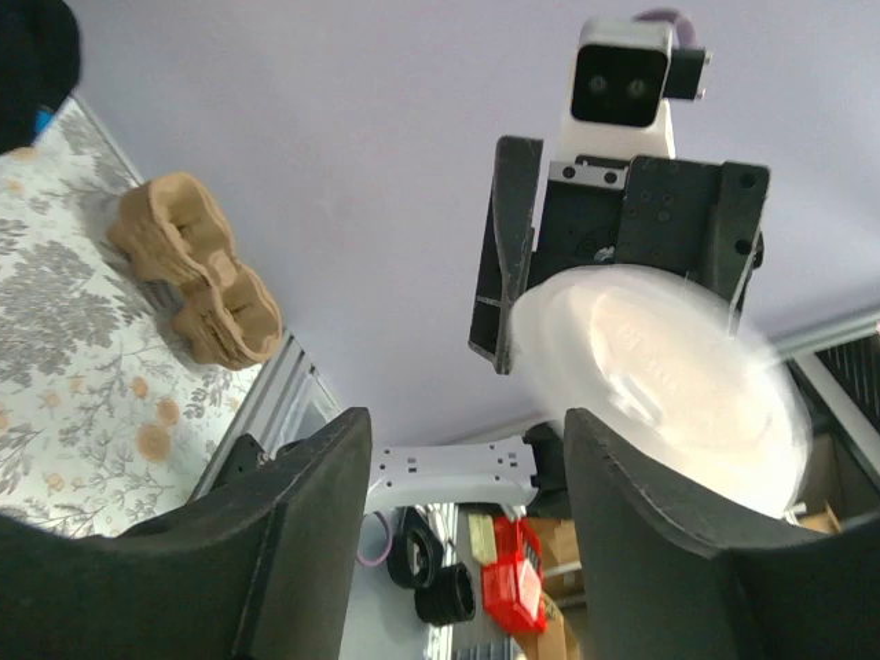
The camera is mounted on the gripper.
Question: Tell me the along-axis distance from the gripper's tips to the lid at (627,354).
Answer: 36 millimeters

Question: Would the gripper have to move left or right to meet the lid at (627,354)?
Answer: Right

